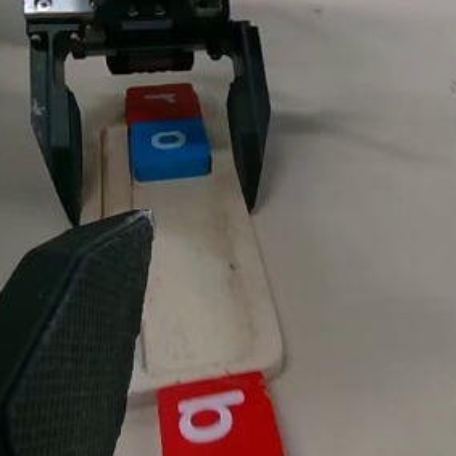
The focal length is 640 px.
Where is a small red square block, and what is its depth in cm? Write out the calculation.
Location: (218, 422)
Endpoints: (162, 447), (278, 427)
Span in pixels = sqrt((278 - 162)^2 + (447 - 427)^2) = 118 px
True span ≈ 3.0 cm
Distance = focal length * true span / span in pixels = 640 * 3.0 / 118 = 16.3 cm
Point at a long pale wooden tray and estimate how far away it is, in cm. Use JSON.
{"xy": [211, 316], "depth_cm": 19.7}
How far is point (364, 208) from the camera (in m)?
0.248
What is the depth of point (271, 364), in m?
0.185
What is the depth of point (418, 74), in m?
0.345
